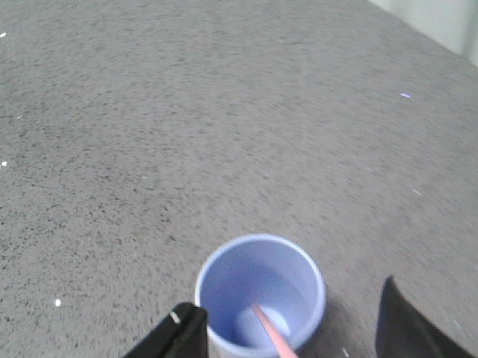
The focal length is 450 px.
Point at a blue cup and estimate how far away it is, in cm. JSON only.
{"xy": [264, 269], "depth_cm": 32.0}
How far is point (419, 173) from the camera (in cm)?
45.7
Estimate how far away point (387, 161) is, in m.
0.463
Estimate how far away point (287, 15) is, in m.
0.572
